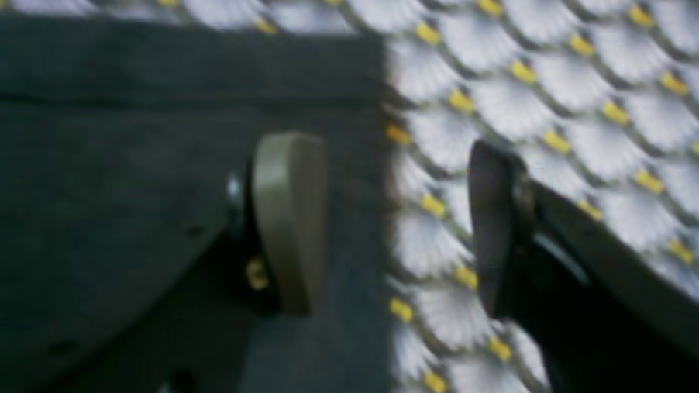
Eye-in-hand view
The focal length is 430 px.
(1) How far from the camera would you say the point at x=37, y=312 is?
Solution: 15.5 centimetres
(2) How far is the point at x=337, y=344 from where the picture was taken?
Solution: 14.9 centimetres
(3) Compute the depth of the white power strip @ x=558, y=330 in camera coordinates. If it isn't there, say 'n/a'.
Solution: n/a
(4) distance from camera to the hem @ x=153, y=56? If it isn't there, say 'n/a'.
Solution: 15.9 centimetres
